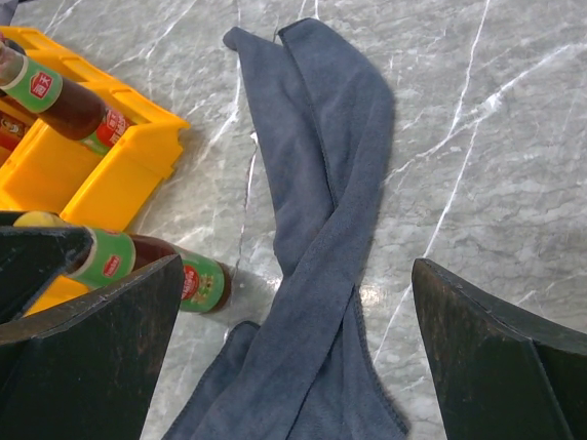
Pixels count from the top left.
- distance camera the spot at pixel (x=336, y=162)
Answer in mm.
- around 373 millimeters
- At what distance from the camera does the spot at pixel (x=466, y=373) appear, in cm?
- around 9.5 centimeters
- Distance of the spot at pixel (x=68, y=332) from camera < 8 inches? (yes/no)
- yes
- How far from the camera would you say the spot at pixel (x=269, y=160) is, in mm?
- around 401 millimeters
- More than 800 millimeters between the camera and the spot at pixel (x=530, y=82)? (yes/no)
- no
